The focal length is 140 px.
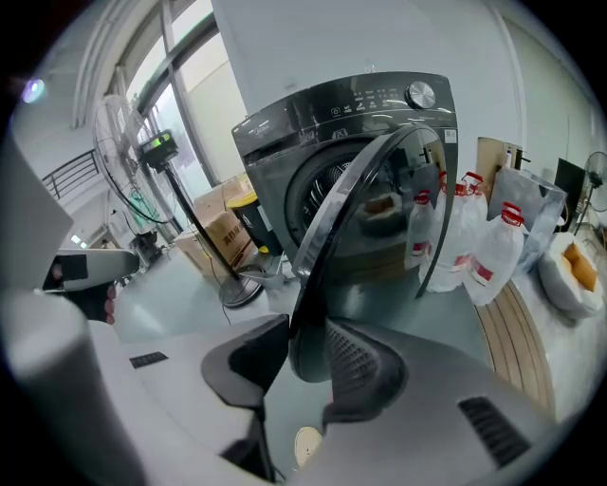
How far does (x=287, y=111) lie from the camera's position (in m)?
0.270

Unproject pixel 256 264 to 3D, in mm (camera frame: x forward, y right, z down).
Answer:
(1246, -453, 187)

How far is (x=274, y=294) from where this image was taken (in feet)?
3.180

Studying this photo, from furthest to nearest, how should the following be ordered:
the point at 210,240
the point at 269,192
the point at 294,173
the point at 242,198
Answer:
the point at 242,198
the point at 210,240
the point at 269,192
the point at 294,173

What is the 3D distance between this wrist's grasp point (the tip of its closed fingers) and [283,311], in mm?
854

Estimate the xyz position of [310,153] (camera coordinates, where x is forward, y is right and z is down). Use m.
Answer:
(0.324, 0.010, -0.226)

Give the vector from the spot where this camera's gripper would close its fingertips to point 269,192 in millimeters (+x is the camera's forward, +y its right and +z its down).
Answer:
(323, -110, -215)

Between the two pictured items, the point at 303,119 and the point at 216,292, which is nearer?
the point at 303,119

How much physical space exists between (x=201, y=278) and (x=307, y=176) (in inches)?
64.95

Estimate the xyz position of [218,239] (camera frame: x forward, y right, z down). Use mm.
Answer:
(1142, -774, -35)

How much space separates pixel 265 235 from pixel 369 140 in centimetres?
103.3

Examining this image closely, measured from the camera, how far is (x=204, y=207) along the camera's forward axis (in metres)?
1.263

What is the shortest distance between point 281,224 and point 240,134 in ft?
1.040

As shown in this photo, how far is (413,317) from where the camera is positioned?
0.544 m

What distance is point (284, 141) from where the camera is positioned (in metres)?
0.320

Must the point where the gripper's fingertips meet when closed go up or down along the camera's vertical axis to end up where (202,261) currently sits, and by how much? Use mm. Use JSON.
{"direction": "down", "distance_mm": 118}

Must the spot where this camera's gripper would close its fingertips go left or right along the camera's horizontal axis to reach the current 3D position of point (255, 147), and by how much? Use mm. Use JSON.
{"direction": "left", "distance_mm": 137}

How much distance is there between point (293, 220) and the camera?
48.6 cm

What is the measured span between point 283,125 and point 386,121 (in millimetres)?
243

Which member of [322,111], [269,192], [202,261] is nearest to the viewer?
[322,111]

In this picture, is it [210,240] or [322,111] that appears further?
[210,240]

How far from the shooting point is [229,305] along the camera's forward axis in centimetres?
94.5

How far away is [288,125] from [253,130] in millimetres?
105

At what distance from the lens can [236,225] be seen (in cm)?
135.4

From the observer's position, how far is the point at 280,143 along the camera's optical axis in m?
0.325

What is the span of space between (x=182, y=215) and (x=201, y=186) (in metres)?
0.988
